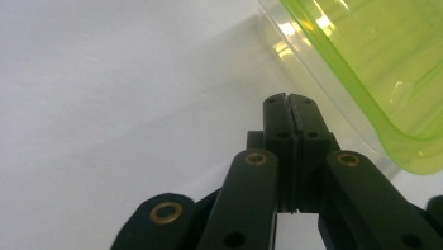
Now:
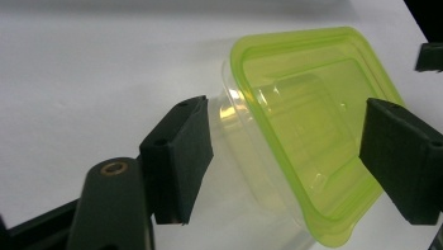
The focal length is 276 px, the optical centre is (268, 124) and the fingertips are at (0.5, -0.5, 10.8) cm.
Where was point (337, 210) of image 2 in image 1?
[431, 125]
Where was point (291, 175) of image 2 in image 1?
[361, 94]
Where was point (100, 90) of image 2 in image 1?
[128, 33]
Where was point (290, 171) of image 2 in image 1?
[359, 90]
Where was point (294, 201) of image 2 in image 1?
[367, 123]
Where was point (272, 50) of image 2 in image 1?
out of view
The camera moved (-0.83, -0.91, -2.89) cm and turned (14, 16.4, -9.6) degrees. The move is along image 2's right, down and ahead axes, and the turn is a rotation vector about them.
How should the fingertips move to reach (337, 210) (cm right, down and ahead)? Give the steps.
Same point in image 1: (431, 125)
Lens distortion: small
Without the rotation = (431, 125) rotated by (-14, -16.4, 9.6) degrees = (334, 209)
Shift in x = 334 - 337 = -3 px, too small to triangulate
Depth ≈ 13.6 cm
Right of the camera = (x - centre x) × depth / focal length = (337 - 268) × 13.6 / 276 = 3.4 cm
Down from the camera = (y - centre y) × depth / focal length = (210 - 124) × 13.6 / 276 = 4.2 cm
Offset = (right, down, depth) - fingertips = (3.4, 4.2, 13.6) - (0.5, -0.5, 10.8) = (2.9, 4.7, 2.8) cm
Would the fingertips close on that exact spot? no
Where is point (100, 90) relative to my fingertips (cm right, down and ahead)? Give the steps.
Same point in image 1: (128, 33)
Lens distortion: small
Without the rotation = (128, 33) rotated by (-14, -16.4, 9.6) degrees = (39, 61)
Shift in x = 39 - 100 = -61 px
Pixels from centre = 39 - 268 = -229 px
Depth = (focal length × move right - pixels from centre × move ahead) / shift = (276 × (-0.83) - (-229) × (-2.89)) / (-61) = (-229.08 - 661.81) / (-61) = -890.89 / (-61) = 14.6 cm
Right of the camera = (x - centre x) × depth / focal length = (100 - 268) × 14.6 / 276 = -8.9 cm
Down from the camera = (y - centre y) × depth / focal length = (90 - 124) × 14.6 / 276 = -1.8 cm
Offset = (right, down, depth) - fingertips = (-8.9, -1.8, 14.6) - (0.5, -0.5, 10.8) = (-9.4, -1.3, 3.8) cm
Would the fingertips close on that exact spot? no
